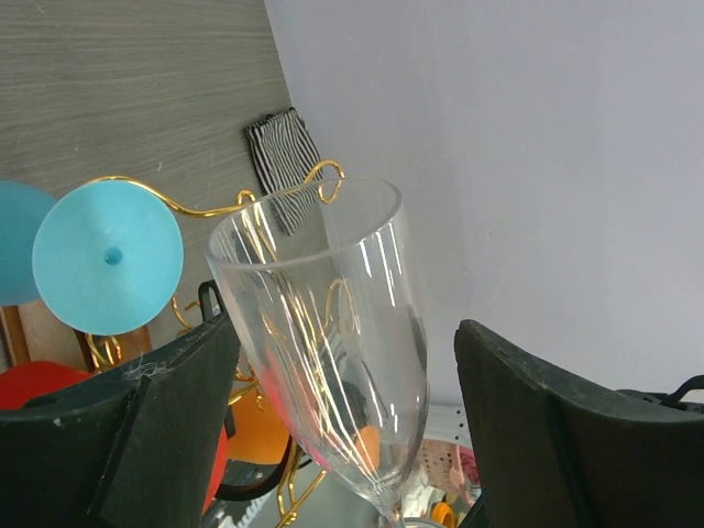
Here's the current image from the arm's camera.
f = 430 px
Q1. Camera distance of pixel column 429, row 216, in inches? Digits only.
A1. 32.6

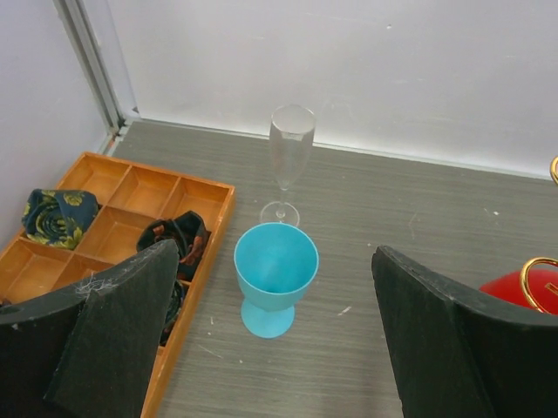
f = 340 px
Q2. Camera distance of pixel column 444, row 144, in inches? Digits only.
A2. 26.5

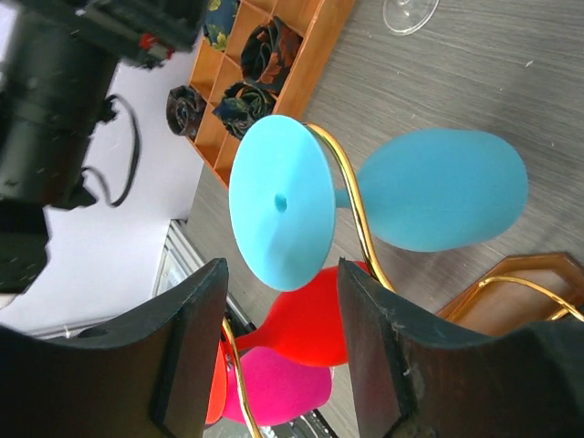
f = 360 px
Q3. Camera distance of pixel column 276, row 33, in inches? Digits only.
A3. 18.1

